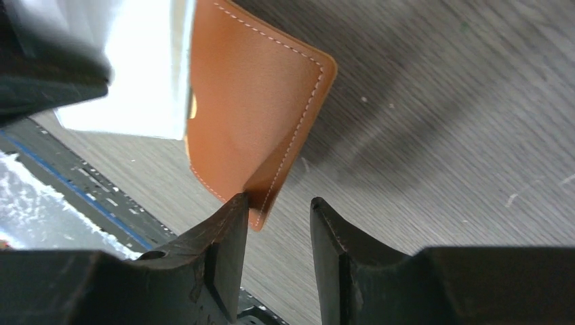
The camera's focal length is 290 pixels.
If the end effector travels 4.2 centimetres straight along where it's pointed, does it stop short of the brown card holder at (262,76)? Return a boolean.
false

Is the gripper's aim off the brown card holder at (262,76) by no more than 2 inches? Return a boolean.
false

